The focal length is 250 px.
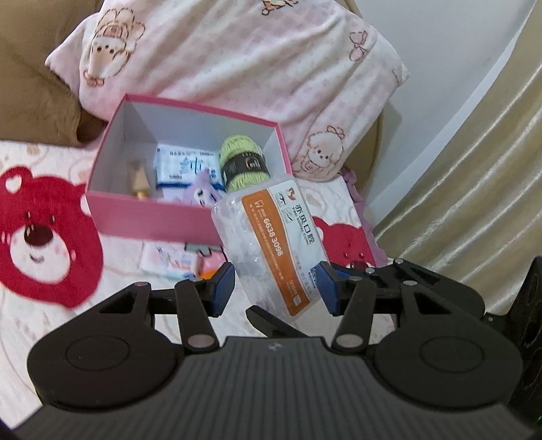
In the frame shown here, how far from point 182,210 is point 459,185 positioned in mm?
742

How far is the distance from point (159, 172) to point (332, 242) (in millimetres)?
353

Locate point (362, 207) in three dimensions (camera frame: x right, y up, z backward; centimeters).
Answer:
(21.7, 0.6, -59.1)

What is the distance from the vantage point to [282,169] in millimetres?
417

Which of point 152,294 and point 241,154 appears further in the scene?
point 241,154

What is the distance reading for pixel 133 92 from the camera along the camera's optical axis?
13.52 inches

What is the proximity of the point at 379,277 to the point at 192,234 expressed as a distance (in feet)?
0.861

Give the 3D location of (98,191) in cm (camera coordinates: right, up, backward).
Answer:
(-23.9, 2.6, -28.4)

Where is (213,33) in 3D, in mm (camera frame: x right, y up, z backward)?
(-100, 293, -336)

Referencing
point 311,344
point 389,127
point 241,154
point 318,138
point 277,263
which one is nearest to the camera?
point 311,344

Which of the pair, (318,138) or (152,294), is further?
(318,138)

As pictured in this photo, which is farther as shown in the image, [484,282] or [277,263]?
[484,282]

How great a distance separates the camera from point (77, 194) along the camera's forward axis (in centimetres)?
31.3

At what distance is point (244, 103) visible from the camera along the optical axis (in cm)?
43.9

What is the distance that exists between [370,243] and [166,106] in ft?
1.653

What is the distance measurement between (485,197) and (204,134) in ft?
2.503

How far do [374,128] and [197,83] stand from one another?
21.28 inches

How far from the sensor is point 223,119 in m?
0.421

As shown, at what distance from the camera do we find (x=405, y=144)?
0.853 meters

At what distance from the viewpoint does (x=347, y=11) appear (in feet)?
1.212

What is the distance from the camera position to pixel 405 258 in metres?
0.787

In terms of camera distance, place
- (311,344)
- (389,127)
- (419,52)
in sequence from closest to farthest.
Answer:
(311,344), (419,52), (389,127)

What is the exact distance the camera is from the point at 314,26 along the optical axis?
14.45 inches
